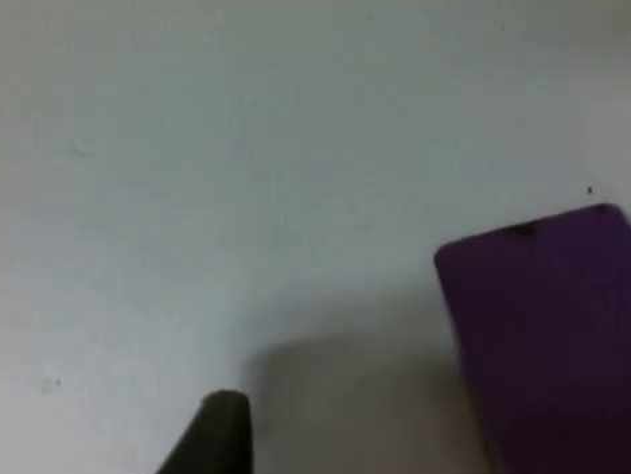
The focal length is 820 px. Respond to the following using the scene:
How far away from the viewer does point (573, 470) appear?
4.01 inches

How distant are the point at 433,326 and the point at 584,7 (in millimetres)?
56

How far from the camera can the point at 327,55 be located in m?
0.133

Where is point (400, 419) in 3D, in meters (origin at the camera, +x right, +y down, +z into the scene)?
(0.014, 0.029, 0.134)

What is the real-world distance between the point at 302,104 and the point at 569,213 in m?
0.045

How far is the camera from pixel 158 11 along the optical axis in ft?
0.436

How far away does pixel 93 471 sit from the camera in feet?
0.442

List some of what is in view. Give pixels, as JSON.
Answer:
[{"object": "block", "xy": [572, 350]}]

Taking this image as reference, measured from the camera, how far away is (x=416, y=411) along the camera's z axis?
0.438 feet

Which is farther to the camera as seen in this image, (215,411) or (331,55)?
(331,55)

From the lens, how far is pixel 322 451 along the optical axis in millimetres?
134

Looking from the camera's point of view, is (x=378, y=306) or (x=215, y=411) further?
(x=378, y=306)

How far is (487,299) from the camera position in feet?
0.401

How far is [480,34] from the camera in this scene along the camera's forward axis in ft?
0.434

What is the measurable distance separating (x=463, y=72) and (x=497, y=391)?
5.1cm

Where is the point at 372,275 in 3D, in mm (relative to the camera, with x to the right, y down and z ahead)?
(9, 6, 133)
